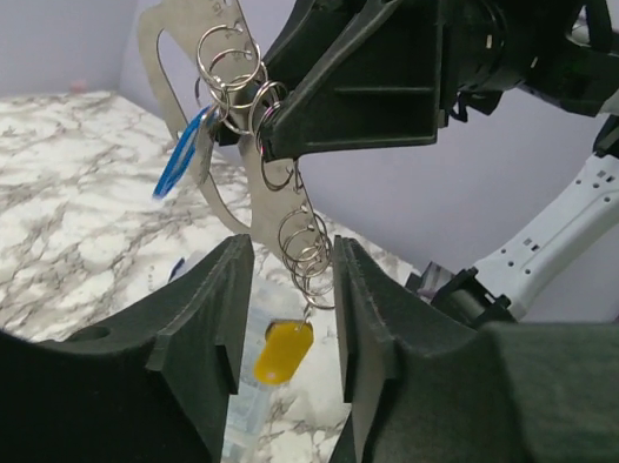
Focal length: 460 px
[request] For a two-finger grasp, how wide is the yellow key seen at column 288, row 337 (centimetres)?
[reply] Probably around 2.0 centimetres.
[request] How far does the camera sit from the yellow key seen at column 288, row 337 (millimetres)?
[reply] I'd say 222 millimetres.
